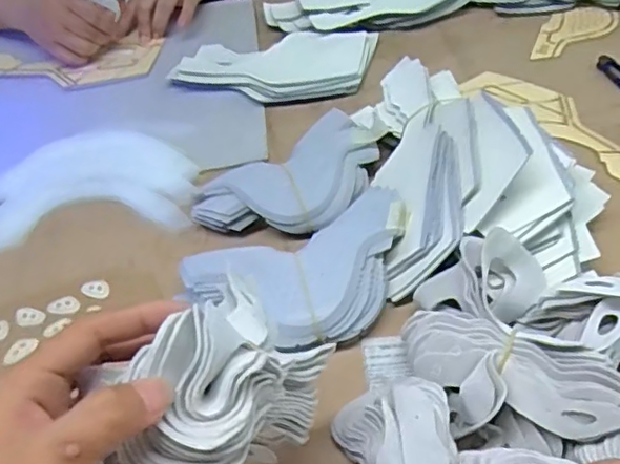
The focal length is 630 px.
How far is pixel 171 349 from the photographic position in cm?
25.0

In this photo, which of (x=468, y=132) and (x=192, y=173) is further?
(x=192, y=173)

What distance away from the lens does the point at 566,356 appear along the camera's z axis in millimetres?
386

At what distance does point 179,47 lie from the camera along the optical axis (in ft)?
2.422

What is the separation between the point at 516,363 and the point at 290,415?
15.4cm

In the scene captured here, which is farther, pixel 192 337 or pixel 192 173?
pixel 192 173

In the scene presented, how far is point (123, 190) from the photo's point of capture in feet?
1.914

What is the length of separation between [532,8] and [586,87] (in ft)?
0.486

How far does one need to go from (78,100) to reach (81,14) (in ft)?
0.301

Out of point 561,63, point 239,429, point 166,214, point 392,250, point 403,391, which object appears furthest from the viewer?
point 561,63

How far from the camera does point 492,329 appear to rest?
1.329 ft

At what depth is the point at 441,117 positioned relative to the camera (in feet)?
1.748

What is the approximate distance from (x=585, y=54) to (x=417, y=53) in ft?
0.575

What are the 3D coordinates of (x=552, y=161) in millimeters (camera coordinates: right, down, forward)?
(185, -54, 485)

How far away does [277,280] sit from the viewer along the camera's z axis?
0.455 metres

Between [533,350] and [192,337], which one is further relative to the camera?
[533,350]

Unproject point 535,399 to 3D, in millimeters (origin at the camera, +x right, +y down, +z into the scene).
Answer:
(137, 102, 385)

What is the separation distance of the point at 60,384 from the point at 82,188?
0.362 m

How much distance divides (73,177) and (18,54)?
25.6 cm

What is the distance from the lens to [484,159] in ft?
1.546

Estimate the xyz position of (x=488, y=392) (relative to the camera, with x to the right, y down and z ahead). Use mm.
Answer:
(106, 96, 379)

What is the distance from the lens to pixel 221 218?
53.2 centimetres

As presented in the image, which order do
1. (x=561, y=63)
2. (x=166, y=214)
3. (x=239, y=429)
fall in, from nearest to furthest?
1. (x=239, y=429)
2. (x=166, y=214)
3. (x=561, y=63)
